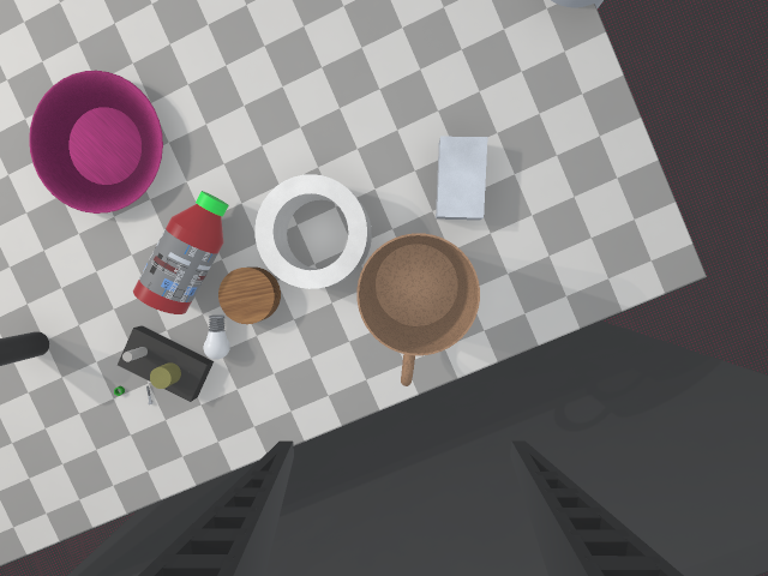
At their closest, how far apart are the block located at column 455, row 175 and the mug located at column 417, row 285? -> around 1 inch
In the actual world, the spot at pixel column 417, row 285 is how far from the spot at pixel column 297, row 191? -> around 6 inches
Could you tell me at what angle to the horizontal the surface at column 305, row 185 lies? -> around 0°
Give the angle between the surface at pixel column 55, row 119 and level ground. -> around 25°
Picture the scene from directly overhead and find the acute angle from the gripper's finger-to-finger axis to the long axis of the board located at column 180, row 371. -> around 26°
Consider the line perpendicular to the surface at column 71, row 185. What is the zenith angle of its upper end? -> around 26°
